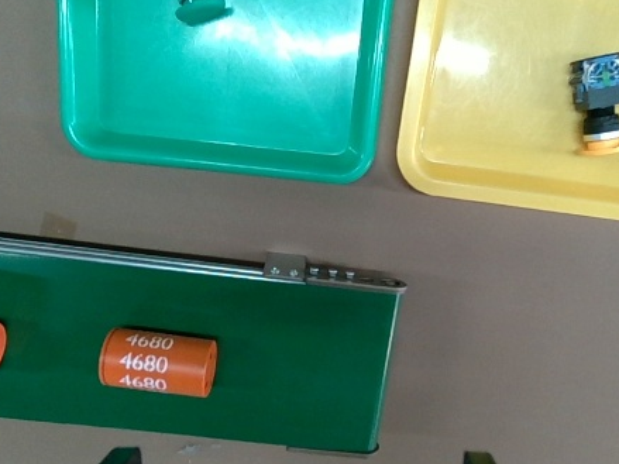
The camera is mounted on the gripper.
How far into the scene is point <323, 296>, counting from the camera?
17.1 in
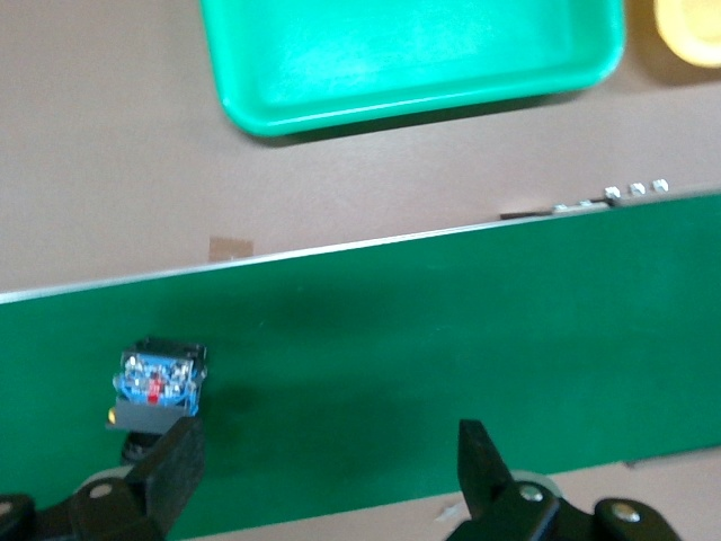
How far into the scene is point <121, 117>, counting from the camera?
11.0 in
